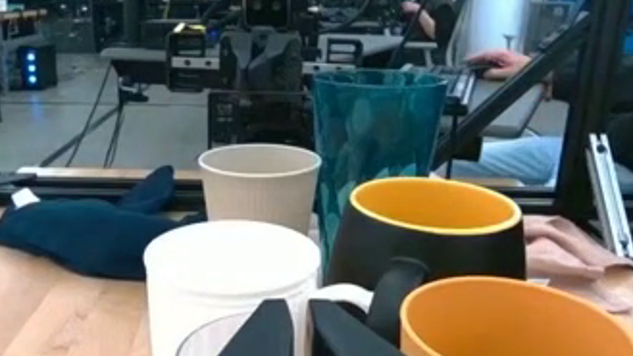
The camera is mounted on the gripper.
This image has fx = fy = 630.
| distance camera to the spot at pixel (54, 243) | 23.6 inches |
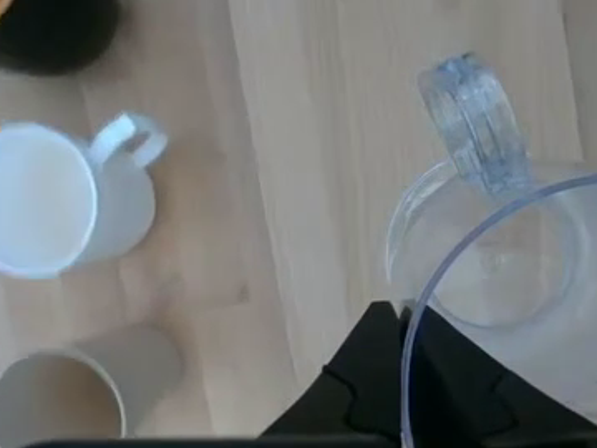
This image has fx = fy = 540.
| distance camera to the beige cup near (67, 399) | 13.4 inches |
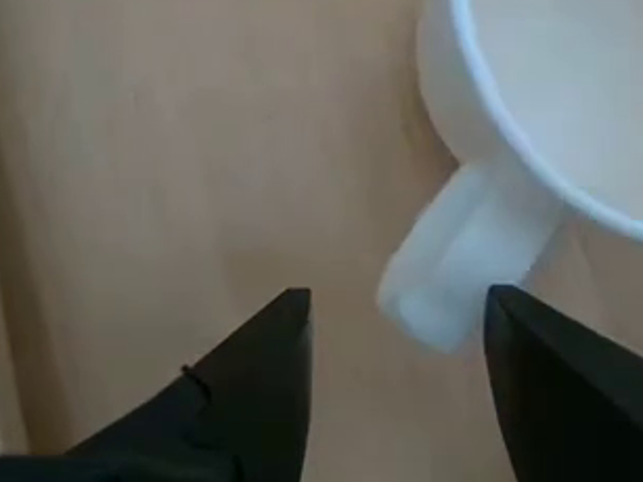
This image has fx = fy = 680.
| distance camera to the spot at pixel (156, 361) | 6.5 inches |
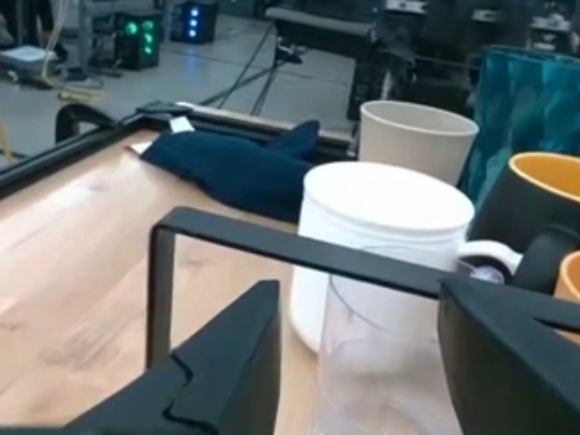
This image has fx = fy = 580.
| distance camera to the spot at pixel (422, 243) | 10.5 inches |
